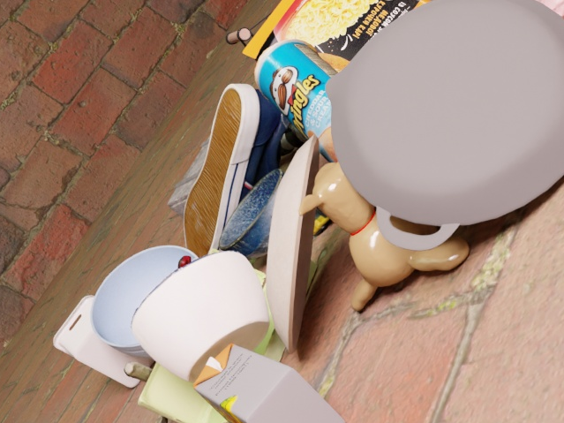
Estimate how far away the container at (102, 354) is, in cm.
105.9
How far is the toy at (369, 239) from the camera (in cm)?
63.0
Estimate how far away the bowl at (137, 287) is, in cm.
100.6
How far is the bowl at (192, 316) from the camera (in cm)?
69.4
